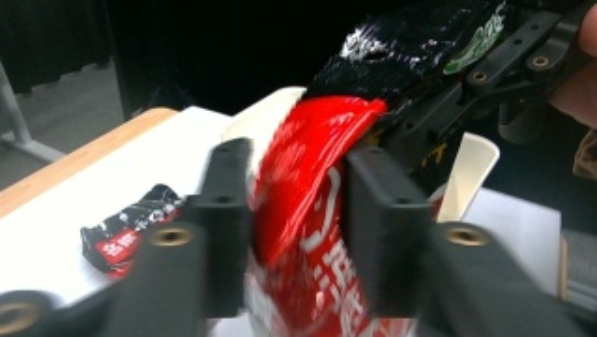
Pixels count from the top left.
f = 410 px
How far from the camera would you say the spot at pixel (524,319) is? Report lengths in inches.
2.3 in.
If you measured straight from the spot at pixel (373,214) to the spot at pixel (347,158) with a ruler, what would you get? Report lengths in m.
0.022 m.
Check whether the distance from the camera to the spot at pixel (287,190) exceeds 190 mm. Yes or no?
No.
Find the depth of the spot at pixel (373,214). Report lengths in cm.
8.7 cm.
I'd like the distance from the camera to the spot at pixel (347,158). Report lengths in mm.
105 mm.
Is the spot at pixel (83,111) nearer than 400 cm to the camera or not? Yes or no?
Yes.
